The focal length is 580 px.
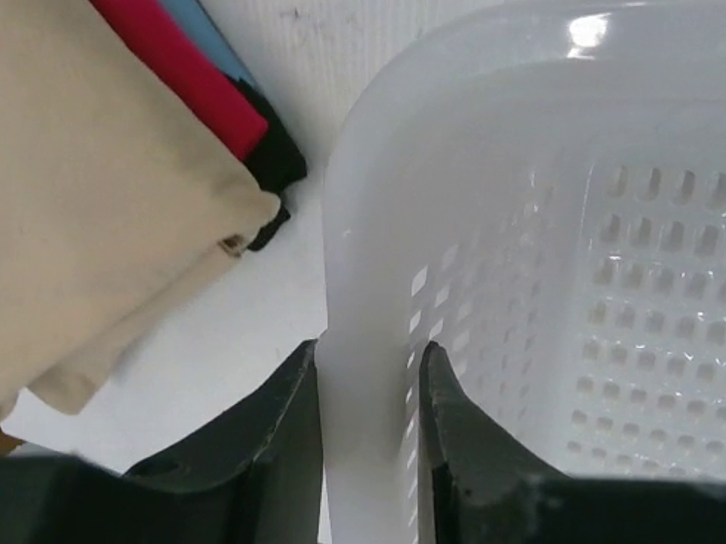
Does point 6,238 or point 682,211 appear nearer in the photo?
point 682,211

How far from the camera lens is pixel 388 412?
12.9 cm

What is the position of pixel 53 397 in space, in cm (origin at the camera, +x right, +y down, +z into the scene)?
(-16.1, 6.6, 30.6)

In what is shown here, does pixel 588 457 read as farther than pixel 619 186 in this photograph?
Yes

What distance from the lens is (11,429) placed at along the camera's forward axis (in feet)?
1.440

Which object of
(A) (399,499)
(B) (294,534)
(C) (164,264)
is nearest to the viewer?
(B) (294,534)

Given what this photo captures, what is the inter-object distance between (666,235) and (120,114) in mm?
166

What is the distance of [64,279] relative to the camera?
209 mm

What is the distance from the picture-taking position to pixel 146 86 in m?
0.172

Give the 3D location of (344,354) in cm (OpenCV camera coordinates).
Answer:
(-0.4, 1.7, 12.0)

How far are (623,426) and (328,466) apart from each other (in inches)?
5.13

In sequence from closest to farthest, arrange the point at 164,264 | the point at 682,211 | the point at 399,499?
the point at 399,499
the point at 682,211
the point at 164,264

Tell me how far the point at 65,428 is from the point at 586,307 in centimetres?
36.3

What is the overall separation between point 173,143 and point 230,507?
0.134 metres

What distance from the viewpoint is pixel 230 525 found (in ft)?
0.203

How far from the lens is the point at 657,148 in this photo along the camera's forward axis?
0.538ft

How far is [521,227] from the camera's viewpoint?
0.175 meters

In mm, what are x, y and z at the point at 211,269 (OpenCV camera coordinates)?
(-54, -1, 213)

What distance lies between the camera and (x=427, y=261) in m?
0.125

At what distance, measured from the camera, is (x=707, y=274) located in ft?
0.569

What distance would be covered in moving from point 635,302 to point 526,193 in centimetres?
5.5

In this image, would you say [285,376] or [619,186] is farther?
[619,186]

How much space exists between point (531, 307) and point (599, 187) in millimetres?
44
